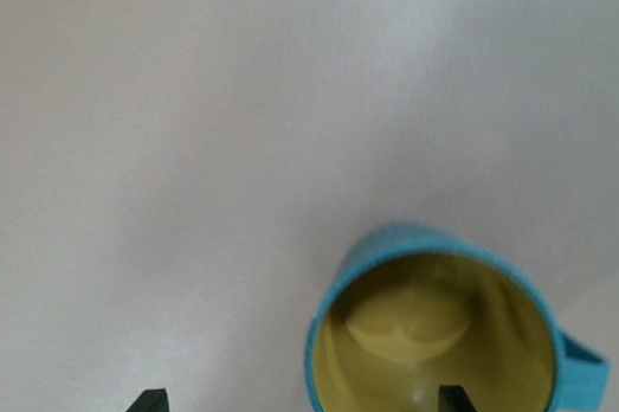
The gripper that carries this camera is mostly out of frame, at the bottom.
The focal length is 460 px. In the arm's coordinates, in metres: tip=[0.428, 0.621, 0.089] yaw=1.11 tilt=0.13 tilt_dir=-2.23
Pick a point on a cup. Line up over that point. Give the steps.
Cup: pixel (432, 351)
Where the gripper would land: (316, 364)
Offset right in the picture ≈ 0.051 m
Offset up in the picture ≈ -0.009 m (measured in the arm's xy plane; from this camera angle, the point appears above the landing spot)
Picture right, in the arm's axes = (cos(yaw), sin(yaw)) = (cos(1.11), sin(1.11)) = (0.445, 0.896)
Picture up, in the arm's axes = (-sin(yaw), cos(yaw)) = (-0.896, 0.445)
Move = offset right · picture right + offset up · picture up = 0.051 · (0.445, 0.896) + (-0.009) · (-0.896, 0.445) = (0.031, 0.042) m
New position = tip + move = (0.428, 0.621) + (0.031, 0.042) = (0.459, 0.663) m
Length of the move = √(0.031² + 0.042²) = 0.052 m
Lined up to begin with (within 0.02 m)? 0.052 ≥ 0.02, so no
